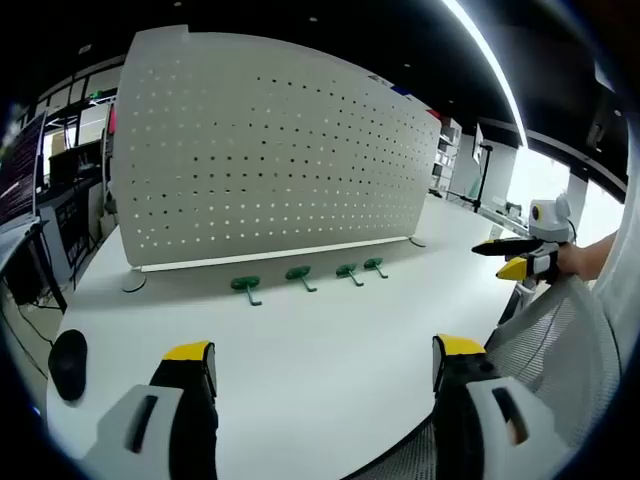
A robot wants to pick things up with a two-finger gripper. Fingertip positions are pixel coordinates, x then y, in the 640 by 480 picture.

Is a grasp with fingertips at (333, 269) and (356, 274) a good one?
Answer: No

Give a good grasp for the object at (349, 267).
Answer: [[336, 266], [354, 277]]

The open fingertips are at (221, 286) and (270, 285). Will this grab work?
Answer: Yes

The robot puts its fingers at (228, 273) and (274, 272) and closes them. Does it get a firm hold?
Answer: No

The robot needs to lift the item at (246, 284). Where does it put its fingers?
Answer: [[220, 287], [271, 285]]

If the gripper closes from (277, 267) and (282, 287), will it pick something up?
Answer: No

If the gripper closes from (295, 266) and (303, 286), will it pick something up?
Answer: Yes

